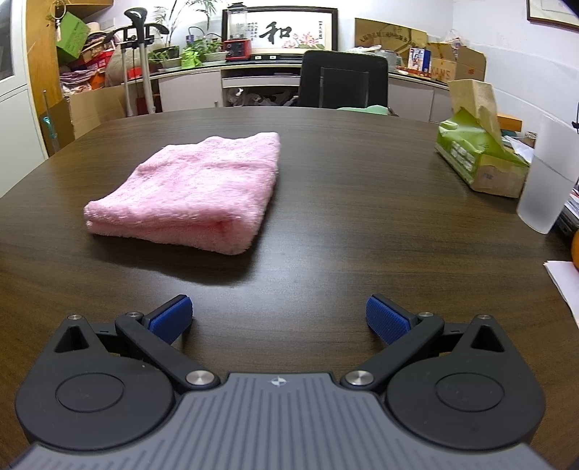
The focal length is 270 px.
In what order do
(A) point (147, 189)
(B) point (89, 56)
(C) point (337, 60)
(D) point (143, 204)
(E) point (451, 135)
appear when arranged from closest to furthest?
(D) point (143, 204) → (A) point (147, 189) → (E) point (451, 135) → (C) point (337, 60) → (B) point (89, 56)

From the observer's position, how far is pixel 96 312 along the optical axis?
14.3cm

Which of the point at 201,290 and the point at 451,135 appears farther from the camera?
the point at 451,135

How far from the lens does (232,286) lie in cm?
16.6

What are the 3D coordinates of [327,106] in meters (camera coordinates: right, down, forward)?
(0.227, -0.645, 1.208)

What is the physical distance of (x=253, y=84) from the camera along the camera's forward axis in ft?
4.46

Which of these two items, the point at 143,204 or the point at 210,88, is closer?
the point at 143,204

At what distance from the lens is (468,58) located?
3.542ft

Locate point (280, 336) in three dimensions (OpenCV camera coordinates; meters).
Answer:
(0.000, 0.054, 0.139)

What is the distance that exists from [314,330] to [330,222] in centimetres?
10.1

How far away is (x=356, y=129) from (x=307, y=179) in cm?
21.9

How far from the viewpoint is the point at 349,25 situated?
1471 millimetres

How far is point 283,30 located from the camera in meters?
1.53

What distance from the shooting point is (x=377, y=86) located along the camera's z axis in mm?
1102

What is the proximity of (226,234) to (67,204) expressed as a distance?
240 mm

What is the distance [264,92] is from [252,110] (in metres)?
1.15

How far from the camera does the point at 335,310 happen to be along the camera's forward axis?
152mm

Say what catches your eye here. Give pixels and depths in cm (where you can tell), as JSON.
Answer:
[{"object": "dark wooden table", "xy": [344, 217], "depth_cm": 22.4}, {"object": "frosted plastic cup", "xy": [546, 181]}, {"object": "black chair", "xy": [344, 80], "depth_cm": 113.3}, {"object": "pink towel", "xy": [203, 192], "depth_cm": 19.6}, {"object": "green tissue box", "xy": [478, 159], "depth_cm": 25.1}]
